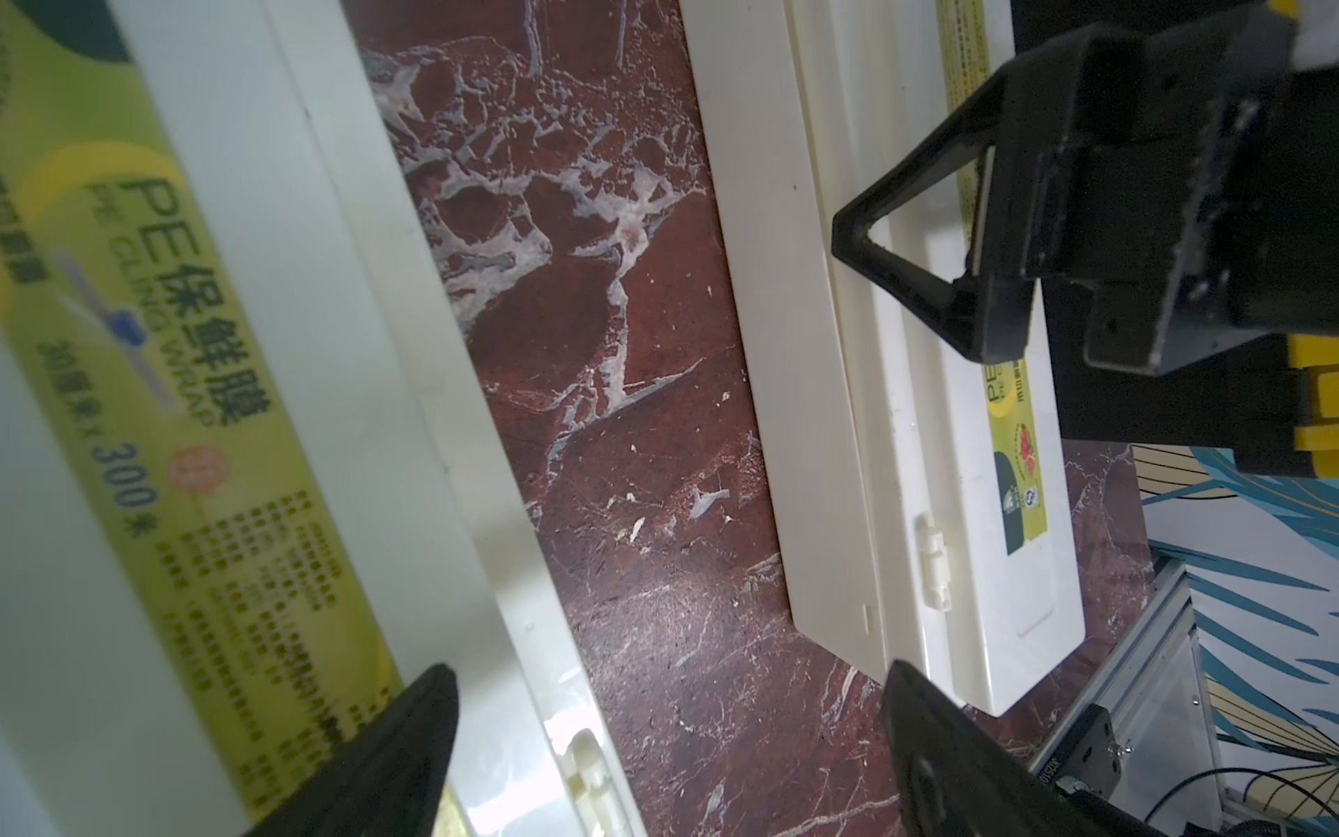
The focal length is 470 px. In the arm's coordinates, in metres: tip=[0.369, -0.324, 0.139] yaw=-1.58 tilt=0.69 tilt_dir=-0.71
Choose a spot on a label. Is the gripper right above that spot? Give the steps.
Label: at (123, 318)
Spot straight below the gripper: (535, 555)
Offset right in the picture ≈ -0.092 m
Offset up in the picture ≈ 0.066 m
Picture right, in the arm's axes = (cos(yaw), sin(yaw)) = (cos(-1.58), sin(-1.58)) = (-0.009, -1.000)
Picture up, in the arm's axes = (-sin(yaw), cos(yaw)) = (1.000, -0.009)
Move = offset right · picture right + offset up · picture up = -0.092 · (-0.009, -1.000) + 0.066 · (1.000, -0.009) = (0.067, 0.091) m
Target = tip + move = (0.369, -0.324) + (0.067, 0.091) = (0.436, -0.233) m
Length of the move = √(0.067² + 0.091²) = 0.113 m
Lined up (within 0.02 m)? 0.113 ≥ 0.02, so no
